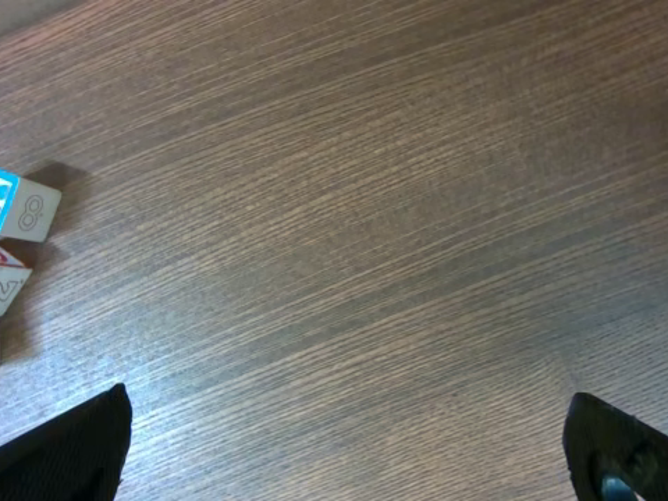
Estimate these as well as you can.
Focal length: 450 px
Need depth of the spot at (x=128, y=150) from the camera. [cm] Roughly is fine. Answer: 25 cm.
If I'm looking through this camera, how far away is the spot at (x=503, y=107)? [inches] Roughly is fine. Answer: 9 in.
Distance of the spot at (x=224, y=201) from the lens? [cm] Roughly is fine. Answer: 24 cm.
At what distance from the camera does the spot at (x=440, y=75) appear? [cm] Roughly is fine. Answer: 23 cm.
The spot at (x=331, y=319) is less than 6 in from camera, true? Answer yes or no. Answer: No.
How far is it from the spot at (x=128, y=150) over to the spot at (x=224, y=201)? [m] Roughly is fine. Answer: 0.06 m.
